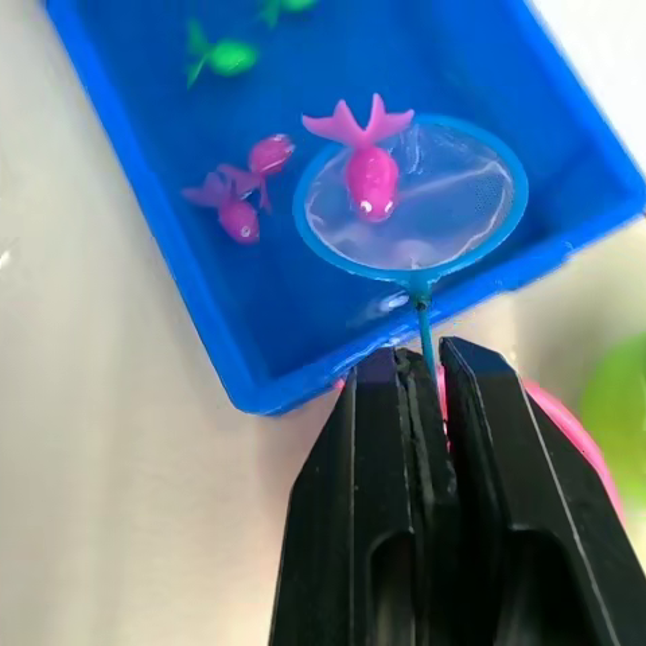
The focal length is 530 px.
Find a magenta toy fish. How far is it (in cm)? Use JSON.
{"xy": [237, 216], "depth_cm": 23.9}
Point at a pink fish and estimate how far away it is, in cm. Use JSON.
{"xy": [372, 168], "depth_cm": 18.0}
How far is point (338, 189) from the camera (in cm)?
17.9
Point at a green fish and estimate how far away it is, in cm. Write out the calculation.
Position in the image: (229, 57)
Edges: (191, 54), (257, 54)
Span in pixels = 257 - 191 = 66 px
Physical span: about 3.3 cm
Depth = focal length * physical span / span in pixels = 530 * 3.3 / 66 = 26.5 cm
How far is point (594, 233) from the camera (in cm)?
20.7
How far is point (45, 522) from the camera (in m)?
0.22
